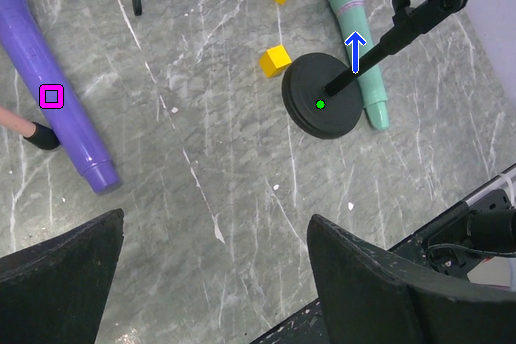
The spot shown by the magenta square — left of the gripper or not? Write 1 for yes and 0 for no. 1
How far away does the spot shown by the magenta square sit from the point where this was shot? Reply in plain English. Looks like 27.7 centimetres.
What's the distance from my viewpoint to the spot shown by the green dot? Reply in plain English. The spot shown by the green dot sits about 39.4 centimetres away.
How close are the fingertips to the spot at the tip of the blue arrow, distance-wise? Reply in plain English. 39.1 centimetres.
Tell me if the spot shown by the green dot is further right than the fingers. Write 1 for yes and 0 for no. 1
